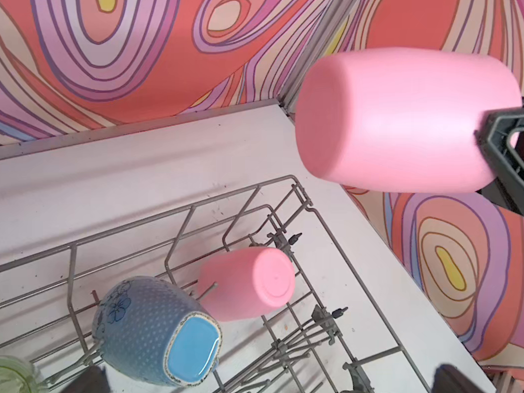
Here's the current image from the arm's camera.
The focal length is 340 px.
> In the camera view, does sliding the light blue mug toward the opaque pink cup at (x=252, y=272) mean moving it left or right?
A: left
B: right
B
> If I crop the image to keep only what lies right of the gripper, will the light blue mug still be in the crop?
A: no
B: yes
A
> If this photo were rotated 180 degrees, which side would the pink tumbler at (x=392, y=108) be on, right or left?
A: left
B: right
A
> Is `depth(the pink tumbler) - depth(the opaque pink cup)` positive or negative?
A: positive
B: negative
B
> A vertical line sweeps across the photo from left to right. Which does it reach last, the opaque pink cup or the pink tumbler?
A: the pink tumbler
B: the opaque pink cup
A
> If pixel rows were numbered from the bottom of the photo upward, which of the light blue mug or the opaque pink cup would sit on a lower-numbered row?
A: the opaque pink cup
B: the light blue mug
B
